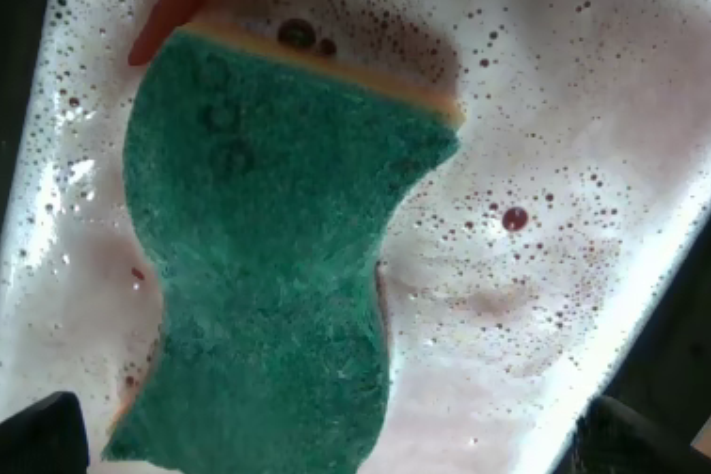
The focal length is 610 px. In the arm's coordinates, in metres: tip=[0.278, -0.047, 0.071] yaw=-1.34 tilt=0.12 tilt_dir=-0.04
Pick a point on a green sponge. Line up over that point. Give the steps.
Green sponge: at (283, 145)
Going straight down, the gripper lands at: (319, 290)
Offset right in the image: about -0.007 m
Offset up in the image: about 0.035 m
Image right, in the arm's axes = (cos(yaw), sin(yaw)) = (cos(-1.34), sin(-1.34)) = (0.229, -0.973)
Image up, in the arm's axes = (-sin(yaw), cos(yaw)) = (0.973, 0.229)
Move = offset right * image right + offset up * image up = -0.007 * (0.229, -0.973) + 0.035 * (0.973, 0.229) = (0.032, 0.015) m
New position = tip + move = (0.278, -0.047) + (0.032, 0.015) = (0.310, -0.032) m
Distance to move = sqrt(0.032^2 + 0.015^2) = 0.035 m
Lined up to begin with (within 0.02 m)? 0.035 >= 0.02, so no
